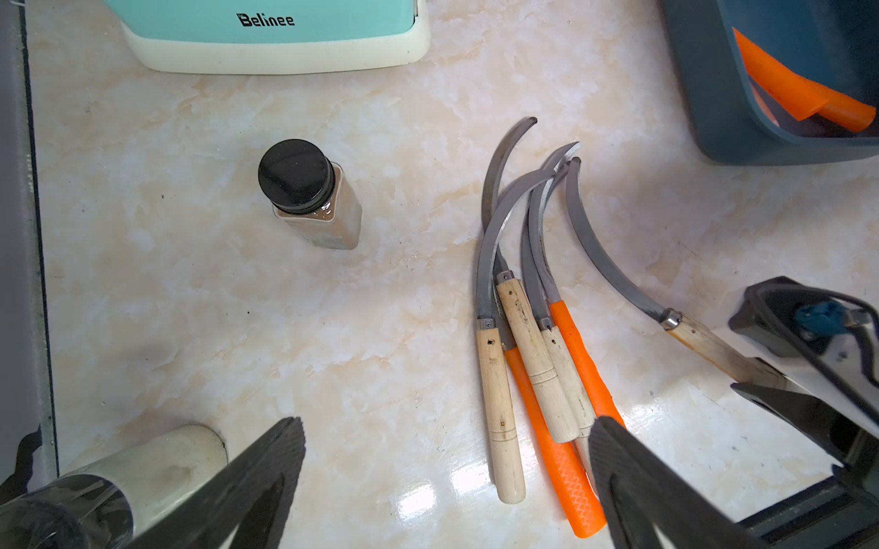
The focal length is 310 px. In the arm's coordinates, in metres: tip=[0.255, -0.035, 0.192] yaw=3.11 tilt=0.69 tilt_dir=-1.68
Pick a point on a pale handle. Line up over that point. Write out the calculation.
Pale handle: at (492, 368)
Spot straight below the gripper: (429, 371)
Offset right in the picture: about 0.052 m
Offset up in the picture: about 0.004 m
Picture right, in the arm's axes = (cos(yaw), sin(yaw)) = (cos(3.11), sin(3.11)) = (-1.000, 0.032)
Picture up, in the arm's axes = (-sin(yaw), cos(yaw)) = (-0.032, -1.000)
Move = offset right * picture right + offset up * picture up = 0.052 * (-1.000, 0.032) + 0.004 * (-0.032, -1.000) = (-0.052, -0.002) m
Goal = tip + move = (0.255, -0.035) + (-0.052, -0.002) = (0.203, -0.037) m
Distance to move = sqrt((-0.052)^2 + (-0.002)^2) = 0.052 m
Lined up before moving (within 0.02 m)? 0.052 >= 0.02, so no
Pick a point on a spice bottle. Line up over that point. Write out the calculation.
Spice bottle: at (303, 184)
Spot straight below the gripper: (429, 371)
Offset right in the picture: about -0.080 m
Offset up in the picture: about 0.113 m
Picture right, in the arm's axes = (cos(yaw), sin(yaw)) = (cos(3.11), sin(3.11)) = (-1.000, 0.032)
Picture up, in the arm's axes = (-sin(yaw), cos(yaw)) = (-0.032, -1.000)
Move = offset right * picture right + offset up * picture up = -0.080 * (-1.000, 0.032) + 0.113 * (-0.032, -1.000) = (0.076, -0.116) m
Goal = tip + move = (0.255, -0.035) + (0.076, -0.116) = (0.331, -0.151) m
Distance to move = sqrt(0.076^2 + (-0.116)^2) = 0.139 m
Lined up before moving (within 0.02 m)? 0.139 >= 0.02, so no
